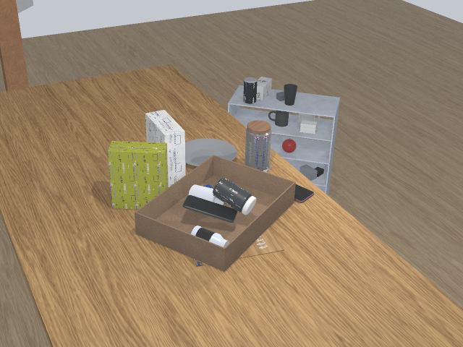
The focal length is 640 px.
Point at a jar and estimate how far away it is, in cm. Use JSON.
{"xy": [234, 196], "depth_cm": 180.9}
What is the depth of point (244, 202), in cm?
180.2
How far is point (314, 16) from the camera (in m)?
6.784
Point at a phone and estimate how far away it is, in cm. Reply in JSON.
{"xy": [210, 208], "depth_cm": 182.8}
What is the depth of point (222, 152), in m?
2.228
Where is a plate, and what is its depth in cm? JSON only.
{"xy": [207, 149], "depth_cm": 224.7}
